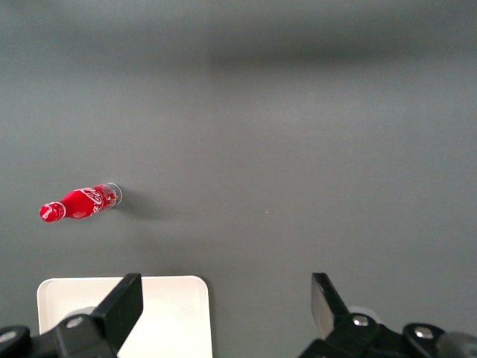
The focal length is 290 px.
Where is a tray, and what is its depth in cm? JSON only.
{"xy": [150, 309], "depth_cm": 62.6}
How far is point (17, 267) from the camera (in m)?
0.629
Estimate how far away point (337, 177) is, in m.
0.591
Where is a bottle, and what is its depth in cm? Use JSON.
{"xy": [80, 202], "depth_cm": 48.3}
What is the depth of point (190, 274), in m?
0.617
